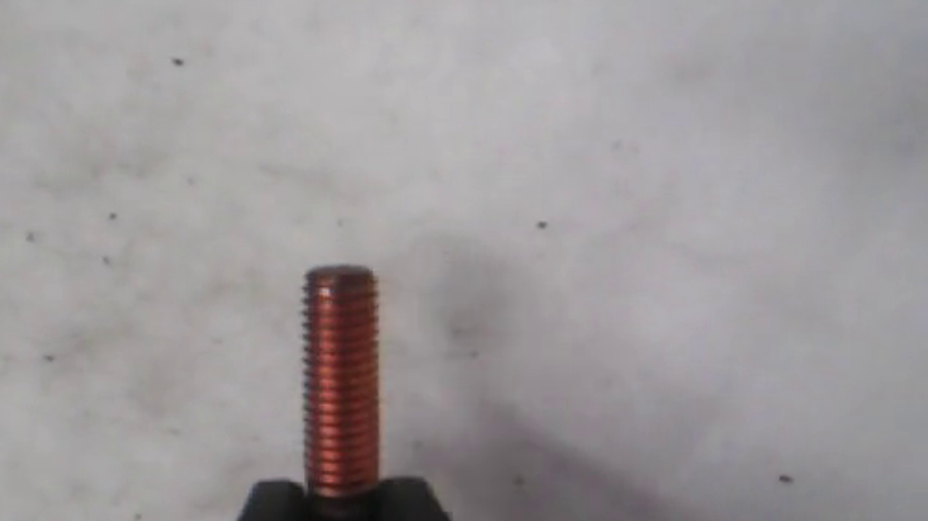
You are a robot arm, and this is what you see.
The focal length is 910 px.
What is the length of the copper bolt seen at (340, 292) at its widest or tallest, whichever is longer?

Approximately 2.7 cm.

Find the distance between the copper bolt seen at (340, 292) and the camera.

Approximately 10.4 cm.

